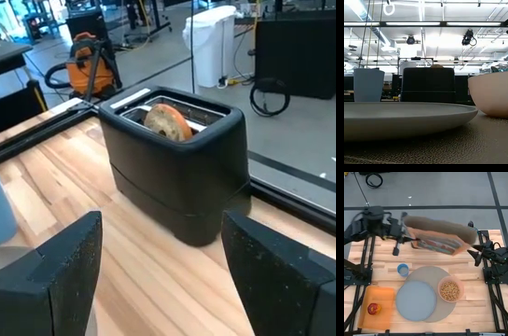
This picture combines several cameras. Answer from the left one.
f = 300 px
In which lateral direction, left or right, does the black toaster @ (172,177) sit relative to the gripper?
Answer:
My answer: right.
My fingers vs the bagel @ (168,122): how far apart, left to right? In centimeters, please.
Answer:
About 2.8 centimeters to the right, I think.
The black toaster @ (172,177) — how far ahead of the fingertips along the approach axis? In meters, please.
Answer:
Roughly 0.246 meters.
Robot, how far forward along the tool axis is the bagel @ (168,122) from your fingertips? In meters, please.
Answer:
Looks like 0.280 meters.
